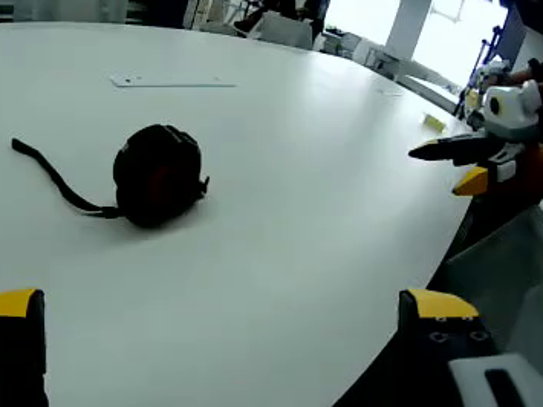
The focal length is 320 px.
Please report the distance between the lens and the point at [129, 403]. (in inches) Just the number. -> 6.6
How much farther from the camera is the point at [481, 282] than the point at [245, 297] in inches? Just the number. -> 2.8
So how far away from us is the point at [123, 0] in this picture in inches? Just the number. -> 36.0
Find the real distance, not the image one, between the point at [138, 14] and the point at [123, 0]. (in inches) Just the number. -> 91.2
Looking at this photo, what's the depth of the point at [295, 77] in inches? Just the number. -> 39.9
distance from camera to the point at [471, 193] in inches? Just the number. -> 12.9
